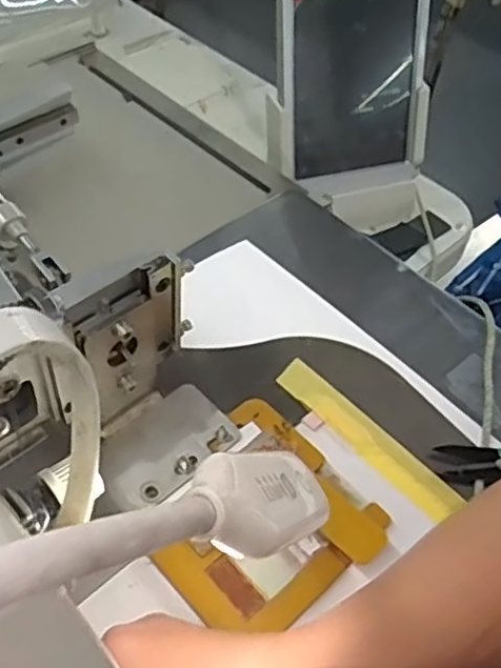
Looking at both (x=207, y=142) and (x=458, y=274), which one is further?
(x=458, y=274)

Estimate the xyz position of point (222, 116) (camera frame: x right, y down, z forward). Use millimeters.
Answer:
(-35, -269, 832)

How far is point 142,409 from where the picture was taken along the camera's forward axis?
40.5 cm

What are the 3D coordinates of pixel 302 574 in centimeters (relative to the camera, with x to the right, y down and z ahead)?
(2.7, 12.7, 36.2)

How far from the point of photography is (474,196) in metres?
2.04

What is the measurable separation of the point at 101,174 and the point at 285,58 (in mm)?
197

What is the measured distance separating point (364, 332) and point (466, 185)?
1.70m

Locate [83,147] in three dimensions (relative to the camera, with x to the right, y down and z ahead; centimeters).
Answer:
(-14.7, -16.4, 58.9)

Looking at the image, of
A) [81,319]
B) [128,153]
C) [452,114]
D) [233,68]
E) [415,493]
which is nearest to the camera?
[81,319]

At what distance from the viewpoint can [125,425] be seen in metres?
0.40

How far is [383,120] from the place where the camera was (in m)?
0.68

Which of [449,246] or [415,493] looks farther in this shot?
[449,246]

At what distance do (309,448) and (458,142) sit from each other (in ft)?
5.74

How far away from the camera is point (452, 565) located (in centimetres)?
24.6

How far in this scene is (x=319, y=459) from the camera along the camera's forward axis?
405mm

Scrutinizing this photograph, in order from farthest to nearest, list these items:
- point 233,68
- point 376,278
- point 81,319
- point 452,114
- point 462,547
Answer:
point 452,114, point 233,68, point 376,278, point 81,319, point 462,547

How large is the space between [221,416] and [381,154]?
1.301 feet

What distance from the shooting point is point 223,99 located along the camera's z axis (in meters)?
0.85

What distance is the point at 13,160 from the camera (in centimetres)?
50.9

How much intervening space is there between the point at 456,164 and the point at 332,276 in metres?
1.64

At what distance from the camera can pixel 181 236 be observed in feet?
1.88

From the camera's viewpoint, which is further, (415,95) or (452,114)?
(452,114)

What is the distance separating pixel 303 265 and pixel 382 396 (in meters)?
0.12
